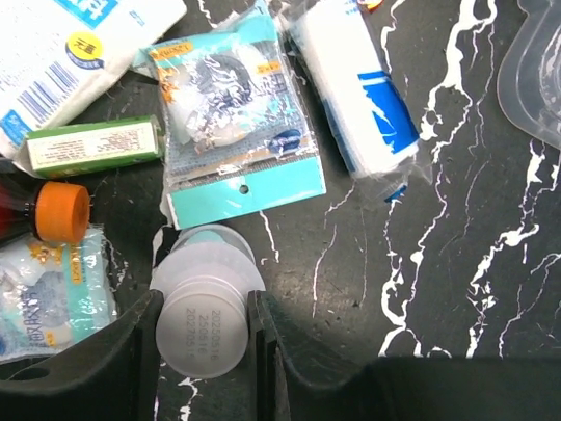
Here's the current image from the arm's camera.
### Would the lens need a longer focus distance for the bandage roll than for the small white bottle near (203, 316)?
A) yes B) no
A

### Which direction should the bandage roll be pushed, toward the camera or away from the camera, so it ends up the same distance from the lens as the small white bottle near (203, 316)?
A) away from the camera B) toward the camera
B

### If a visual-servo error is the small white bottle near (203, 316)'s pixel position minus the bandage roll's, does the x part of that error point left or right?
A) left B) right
A

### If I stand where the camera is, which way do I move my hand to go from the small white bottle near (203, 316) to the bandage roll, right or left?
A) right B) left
A

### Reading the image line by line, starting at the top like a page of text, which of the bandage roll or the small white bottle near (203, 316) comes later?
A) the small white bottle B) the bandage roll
A

